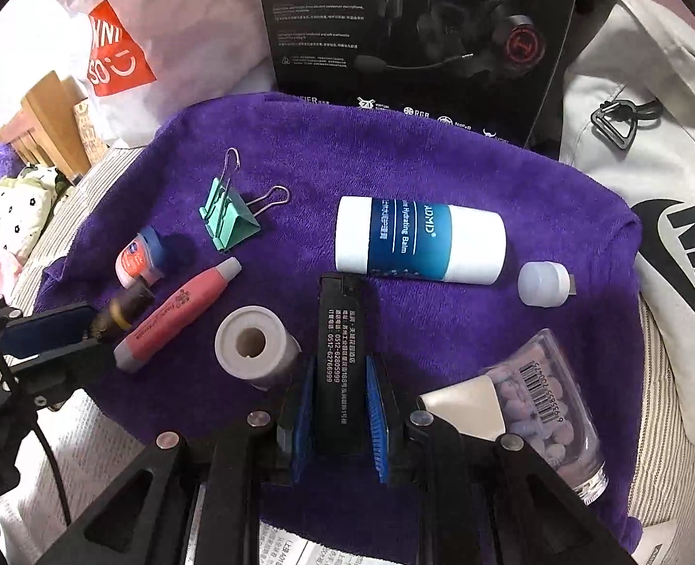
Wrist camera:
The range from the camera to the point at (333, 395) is 110 millimeters.
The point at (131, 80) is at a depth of 140 millimeters.
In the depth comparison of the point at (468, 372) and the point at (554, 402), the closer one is the point at (554, 402).
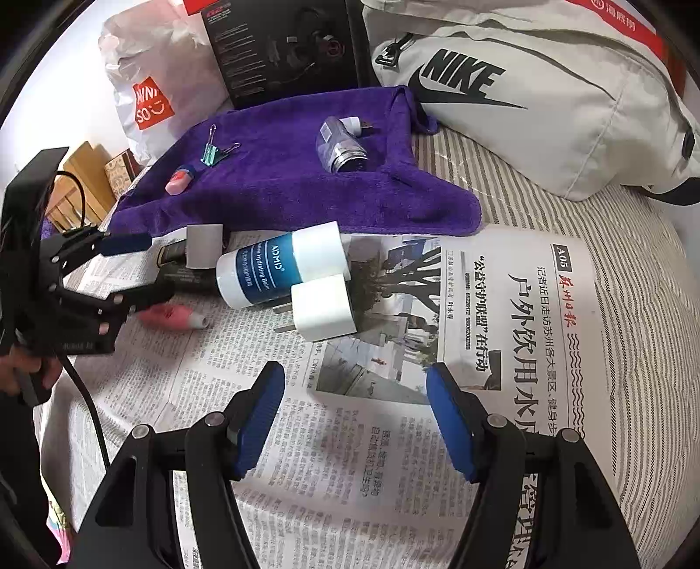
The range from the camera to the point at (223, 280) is 139 millimeters.
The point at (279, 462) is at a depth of 113 millimeters.
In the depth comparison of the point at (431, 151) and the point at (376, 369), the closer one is the point at (376, 369).
